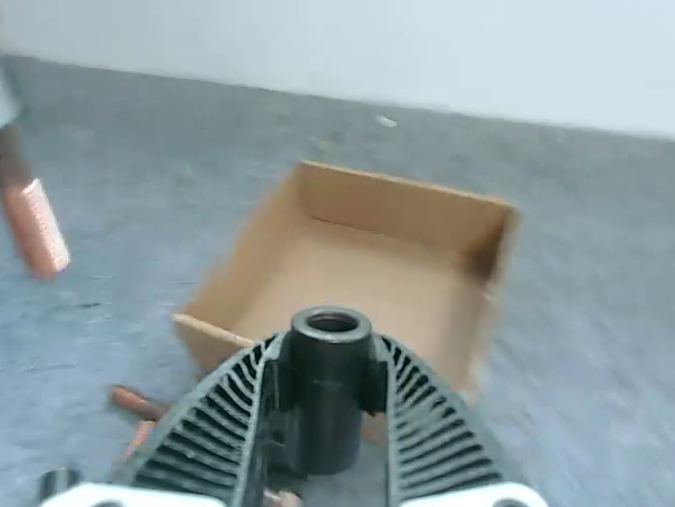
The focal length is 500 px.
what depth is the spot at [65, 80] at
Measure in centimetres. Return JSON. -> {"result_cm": 59.2}
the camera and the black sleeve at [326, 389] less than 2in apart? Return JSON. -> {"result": false}
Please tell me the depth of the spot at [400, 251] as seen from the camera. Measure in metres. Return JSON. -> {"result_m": 0.350}
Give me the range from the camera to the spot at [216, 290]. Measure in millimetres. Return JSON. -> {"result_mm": 309}
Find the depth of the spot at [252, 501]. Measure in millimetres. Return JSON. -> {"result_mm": 82}
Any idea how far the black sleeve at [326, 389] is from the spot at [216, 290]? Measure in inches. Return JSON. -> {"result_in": 8.2}
